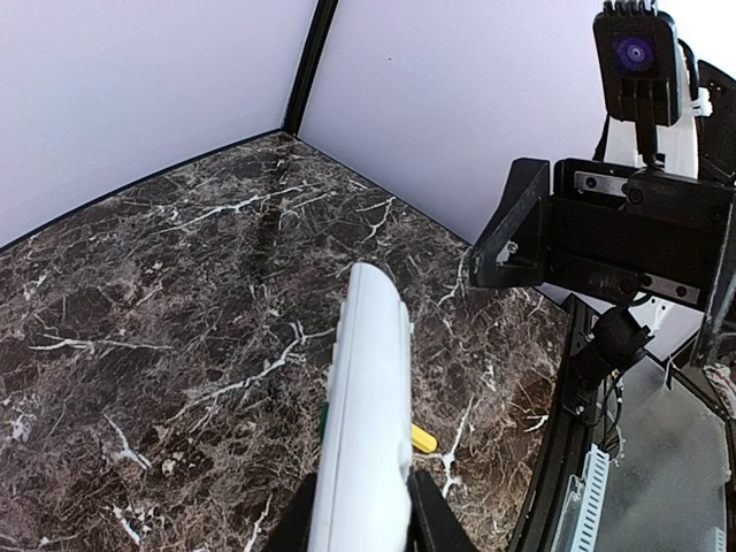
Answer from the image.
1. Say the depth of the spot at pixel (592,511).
roughly 38.8 centimeters
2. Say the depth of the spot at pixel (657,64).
roughly 10.9 centimeters
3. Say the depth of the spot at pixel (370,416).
roughly 8.4 centimeters
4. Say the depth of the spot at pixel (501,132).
roughly 66.2 centimeters
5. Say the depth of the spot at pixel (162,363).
roughly 37.4 centimeters
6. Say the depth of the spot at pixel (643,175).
roughly 14.1 centimeters
